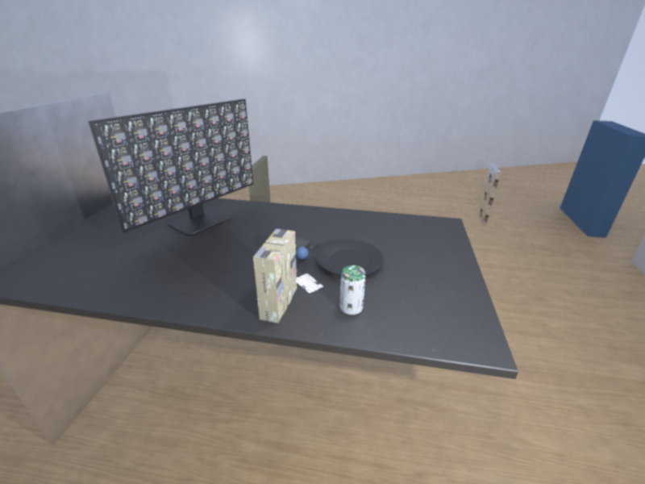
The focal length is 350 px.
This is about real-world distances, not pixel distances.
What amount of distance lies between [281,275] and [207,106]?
2.611 ft

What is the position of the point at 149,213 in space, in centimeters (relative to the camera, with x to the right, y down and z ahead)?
(-63.0, -10.4, 127.9)

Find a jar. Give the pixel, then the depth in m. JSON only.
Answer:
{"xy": [352, 289], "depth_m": 0.935}

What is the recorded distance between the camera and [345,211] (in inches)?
61.84

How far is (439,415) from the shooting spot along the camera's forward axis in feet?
5.137

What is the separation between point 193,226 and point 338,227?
0.586m

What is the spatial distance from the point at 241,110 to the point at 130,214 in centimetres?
60.9

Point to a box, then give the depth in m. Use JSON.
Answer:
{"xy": [276, 274], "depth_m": 0.876}

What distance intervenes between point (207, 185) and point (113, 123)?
41.8 cm

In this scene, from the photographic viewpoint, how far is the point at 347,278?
92.6 cm

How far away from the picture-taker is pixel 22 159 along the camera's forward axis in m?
1.194

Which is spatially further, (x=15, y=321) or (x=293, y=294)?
(x=15, y=321)

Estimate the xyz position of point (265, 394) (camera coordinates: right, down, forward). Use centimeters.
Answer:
(-26.7, 71.4, 164.8)

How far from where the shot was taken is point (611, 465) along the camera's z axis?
1.389 m

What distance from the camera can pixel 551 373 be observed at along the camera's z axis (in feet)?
5.796

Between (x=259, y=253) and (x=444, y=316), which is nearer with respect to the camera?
(x=259, y=253)

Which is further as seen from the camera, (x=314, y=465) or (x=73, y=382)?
(x=73, y=382)

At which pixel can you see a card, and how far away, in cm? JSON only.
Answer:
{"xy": [308, 283], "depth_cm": 110.7}

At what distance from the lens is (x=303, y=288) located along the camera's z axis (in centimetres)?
108.6

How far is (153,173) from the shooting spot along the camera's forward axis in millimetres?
1244

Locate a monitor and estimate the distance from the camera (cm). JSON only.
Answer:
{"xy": [175, 163], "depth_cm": 129.7}
